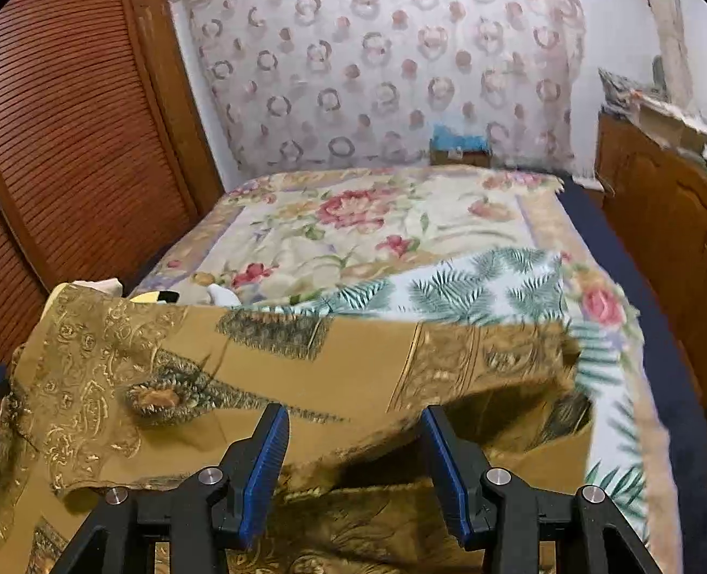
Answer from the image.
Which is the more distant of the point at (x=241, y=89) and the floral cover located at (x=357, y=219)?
My answer is the point at (x=241, y=89).
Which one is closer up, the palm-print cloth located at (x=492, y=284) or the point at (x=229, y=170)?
The palm-print cloth located at (x=492, y=284) is nearer the lens.
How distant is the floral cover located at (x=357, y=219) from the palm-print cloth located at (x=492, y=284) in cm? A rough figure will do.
Looks like 51 cm.
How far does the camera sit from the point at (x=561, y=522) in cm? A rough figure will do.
Roughly 6 cm from the viewpoint.
